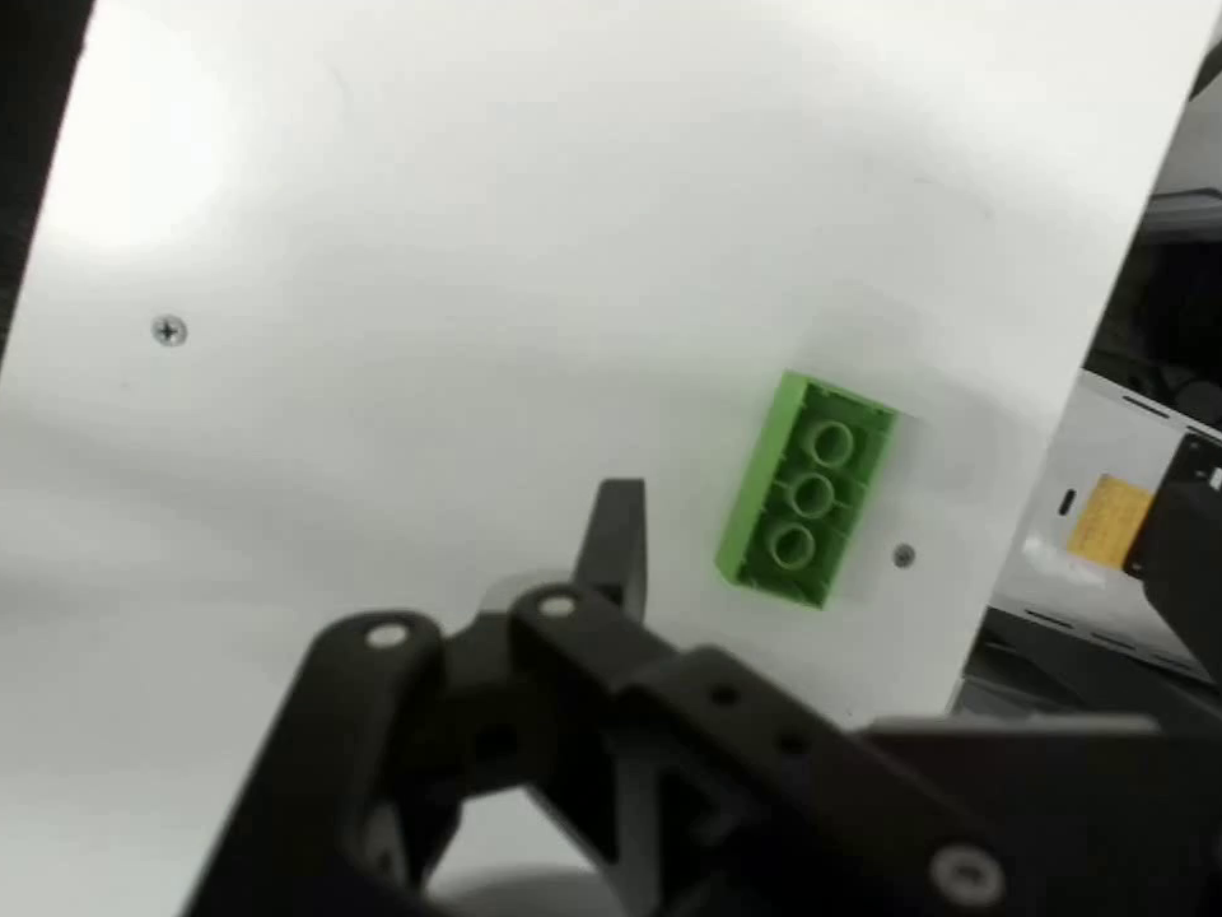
| the green block real-world length | 0.065 meters |
| estimated width of the green block | 0.036 meters |
